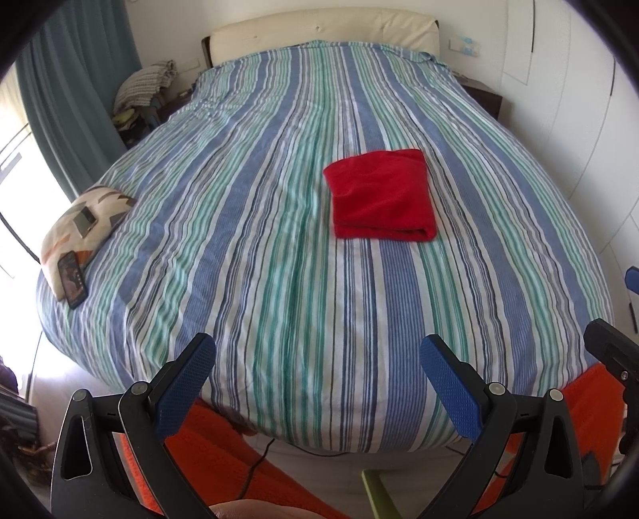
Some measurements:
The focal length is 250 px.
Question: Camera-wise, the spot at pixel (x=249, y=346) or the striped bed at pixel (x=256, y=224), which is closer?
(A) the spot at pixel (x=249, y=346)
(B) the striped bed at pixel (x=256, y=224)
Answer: A

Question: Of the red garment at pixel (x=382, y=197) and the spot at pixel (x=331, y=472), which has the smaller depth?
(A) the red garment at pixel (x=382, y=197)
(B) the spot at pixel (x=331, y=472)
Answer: A

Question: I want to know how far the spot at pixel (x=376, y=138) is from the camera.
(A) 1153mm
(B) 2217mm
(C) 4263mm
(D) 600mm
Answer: D

